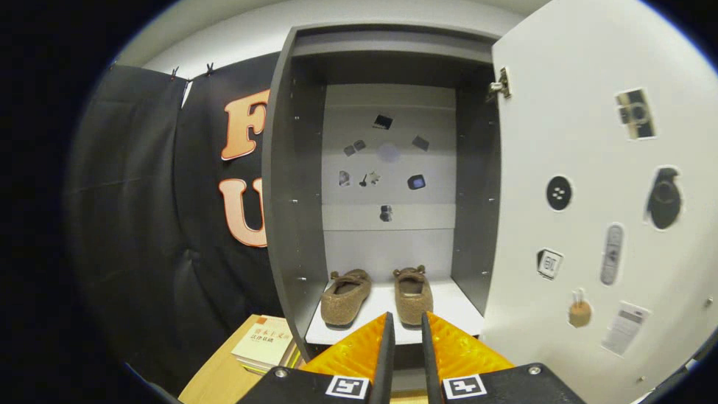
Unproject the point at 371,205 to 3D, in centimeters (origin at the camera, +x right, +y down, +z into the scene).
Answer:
(3.2, 1.0, 63.1)

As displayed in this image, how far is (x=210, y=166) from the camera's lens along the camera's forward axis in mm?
808

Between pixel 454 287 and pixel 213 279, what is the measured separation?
3.103 feet

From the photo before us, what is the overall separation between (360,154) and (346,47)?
0.331m

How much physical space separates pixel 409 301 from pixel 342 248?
0.924 ft

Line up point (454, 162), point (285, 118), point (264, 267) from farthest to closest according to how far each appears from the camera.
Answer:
1. point (264, 267)
2. point (454, 162)
3. point (285, 118)

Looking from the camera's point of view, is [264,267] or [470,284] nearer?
[470,284]

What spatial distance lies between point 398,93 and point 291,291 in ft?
1.953

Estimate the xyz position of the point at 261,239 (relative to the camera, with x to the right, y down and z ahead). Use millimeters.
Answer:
(-359, 145, 816)

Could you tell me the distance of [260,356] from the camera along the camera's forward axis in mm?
479

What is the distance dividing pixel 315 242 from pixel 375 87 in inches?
19.18

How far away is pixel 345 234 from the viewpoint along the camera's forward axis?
2.104 ft

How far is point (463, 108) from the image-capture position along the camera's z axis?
1.671ft

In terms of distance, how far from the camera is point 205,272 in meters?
0.855

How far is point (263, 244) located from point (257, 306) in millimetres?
316

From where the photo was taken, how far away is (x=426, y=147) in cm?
60.6

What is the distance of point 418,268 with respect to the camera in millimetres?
626

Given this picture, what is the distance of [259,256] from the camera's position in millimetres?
824

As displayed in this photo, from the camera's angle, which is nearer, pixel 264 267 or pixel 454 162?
pixel 454 162

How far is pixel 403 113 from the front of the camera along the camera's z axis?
0.602 meters

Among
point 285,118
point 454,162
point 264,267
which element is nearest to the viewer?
point 285,118

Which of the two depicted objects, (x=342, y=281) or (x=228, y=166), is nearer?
(x=342, y=281)

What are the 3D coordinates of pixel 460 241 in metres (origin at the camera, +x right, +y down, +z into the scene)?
(0.250, 0.112, 0.553)
